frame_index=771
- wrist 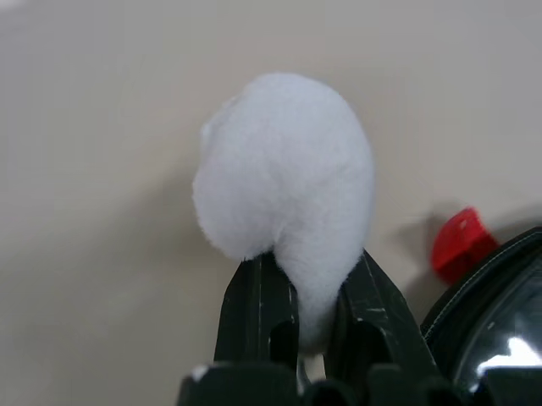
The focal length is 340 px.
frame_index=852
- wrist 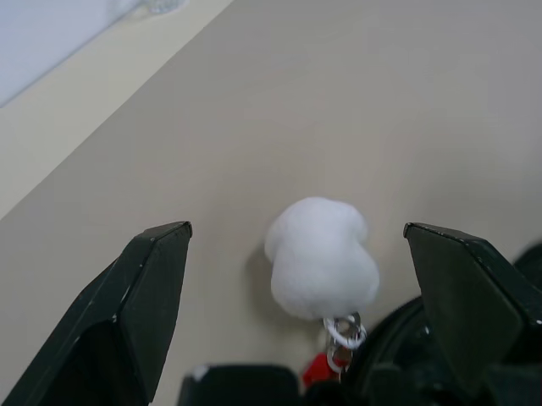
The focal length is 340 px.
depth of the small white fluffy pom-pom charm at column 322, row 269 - 15.7 cm
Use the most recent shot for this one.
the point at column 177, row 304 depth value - 8.7 cm
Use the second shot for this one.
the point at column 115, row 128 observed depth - 31.8 cm
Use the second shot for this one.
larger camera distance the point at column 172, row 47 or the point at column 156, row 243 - the point at column 172, row 47
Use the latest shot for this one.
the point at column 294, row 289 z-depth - 16.0 cm
